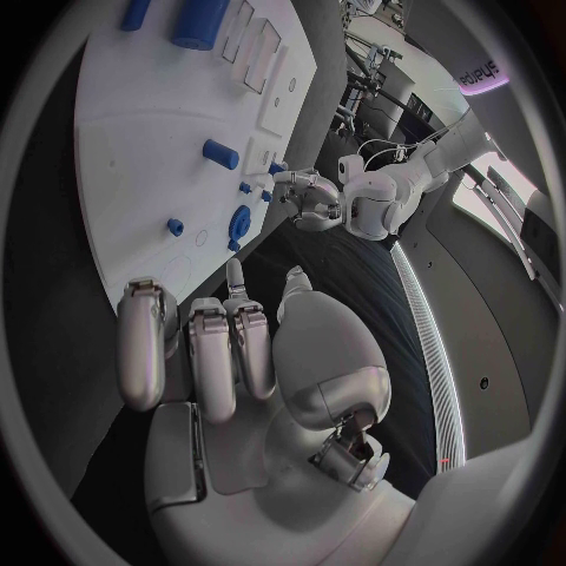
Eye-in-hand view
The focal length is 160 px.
1. How far is point (277, 131) away from point (416, 289)? Report lengths in m. Digits only.
2.4
2. What is the Euclidean distance between point (318, 254) and point (416, 335)? Report lengths in m. Digits only.
1.4
3. distance camera point (416, 289)
Report lengths in m. Digits only.
1.7
4. Point (261, 297) — depth? Report lengths in m. Digits only.
0.9
5. Give the depth of point (388, 357) relative to the camera. Report lengths in m. Digits only.
1.0
6. Estimate the distance between the camera and point (401, 307). Report lengths in m. Digits only.
1.6
7. Can you estimate how far point (401, 307) is from point (388, 357)? Report lengths in m. Digits only.
0.9
8. From where this photo was taken, how far away is point (318, 254)? Report lengths in m. Digits only.
1.3
